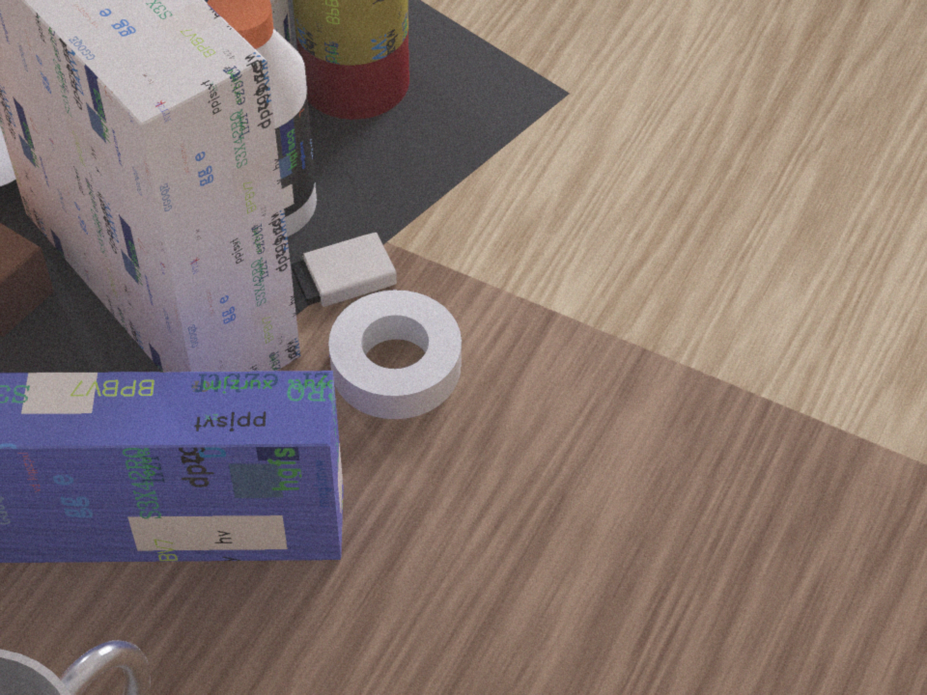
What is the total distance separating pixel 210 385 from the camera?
0.683 metres

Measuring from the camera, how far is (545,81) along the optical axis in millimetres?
922

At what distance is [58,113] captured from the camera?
713 millimetres

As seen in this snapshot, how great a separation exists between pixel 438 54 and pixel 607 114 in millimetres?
983

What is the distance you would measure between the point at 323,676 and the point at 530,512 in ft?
0.397

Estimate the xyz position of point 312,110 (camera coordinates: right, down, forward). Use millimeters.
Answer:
(-82, -128, 907)

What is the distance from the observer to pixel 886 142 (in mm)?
1873

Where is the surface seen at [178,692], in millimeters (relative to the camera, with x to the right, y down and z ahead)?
(-120, 145, 701)

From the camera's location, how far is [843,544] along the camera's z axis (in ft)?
2.450

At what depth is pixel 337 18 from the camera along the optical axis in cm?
84.6

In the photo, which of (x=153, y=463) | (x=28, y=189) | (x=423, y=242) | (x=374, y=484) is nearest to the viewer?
(x=153, y=463)

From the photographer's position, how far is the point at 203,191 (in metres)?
0.678

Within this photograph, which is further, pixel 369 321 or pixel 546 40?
pixel 546 40

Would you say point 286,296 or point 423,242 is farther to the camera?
point 423,242

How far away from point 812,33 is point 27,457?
149.5cm

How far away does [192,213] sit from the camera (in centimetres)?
68.3

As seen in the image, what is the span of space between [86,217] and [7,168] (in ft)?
0.376
